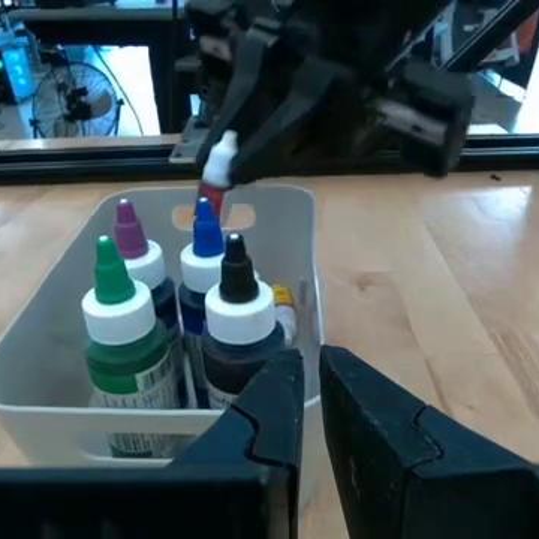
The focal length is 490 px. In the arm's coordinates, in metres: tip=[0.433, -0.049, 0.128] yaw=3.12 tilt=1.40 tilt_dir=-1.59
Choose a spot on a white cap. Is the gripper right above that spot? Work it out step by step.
White cap: at (122, 322)
Spot straight below the gripper: below the picture
Gap right in the picture ≈ -0.064 m
Gap up in the picture ≈ 0.068 m
Picture right, in the arm's axes = (cos(yaw), sin(yaw)) = (cos(3.12), sin(3.12)) = (-1.000, 0.022)
Picture up, in the arm's axes = (-sin(yaw), cos(yaw)) = (-0.022, -1.000)
Move = gap right * picture right + gap up * picture up = -0.064 * (-1.000, 0.022) + 0.068 * (-0.022, -1.000) = (0.063, -0.069) m
New position = tip + move = (0.433, -0.049) + (0.063, -0.069) = (0.496, -0.118) m
Length of the move = sqrt(0.063^2 + (-0.069)^2) = 0.093 m
Lined up (within 0.02 m)? 0.093 >= 0.02, so no
